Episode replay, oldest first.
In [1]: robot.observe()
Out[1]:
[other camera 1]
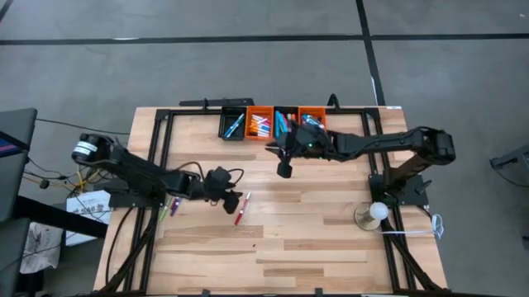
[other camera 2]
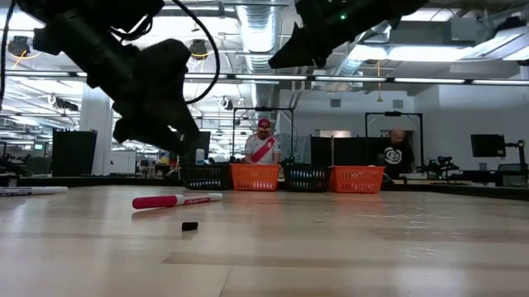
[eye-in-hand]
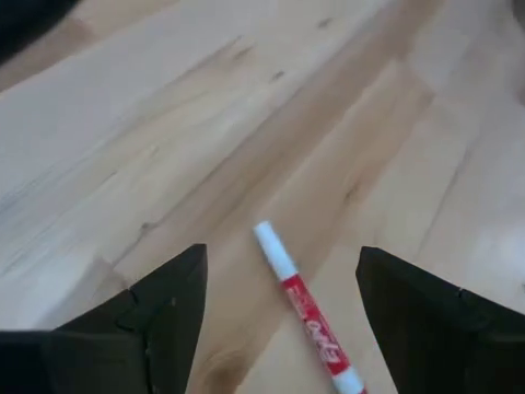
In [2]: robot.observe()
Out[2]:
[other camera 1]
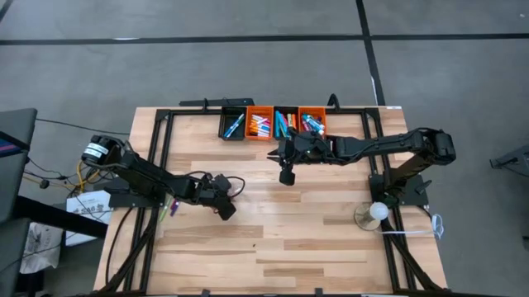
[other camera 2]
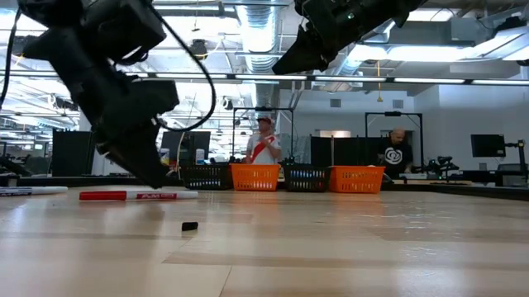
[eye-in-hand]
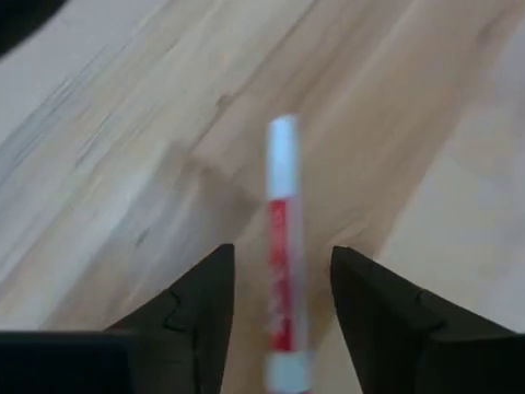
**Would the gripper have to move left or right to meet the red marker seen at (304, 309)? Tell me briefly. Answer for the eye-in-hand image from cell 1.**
From what I can see, right.

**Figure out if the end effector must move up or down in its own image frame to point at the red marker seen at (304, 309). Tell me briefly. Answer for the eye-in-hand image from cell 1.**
In the picture, down.

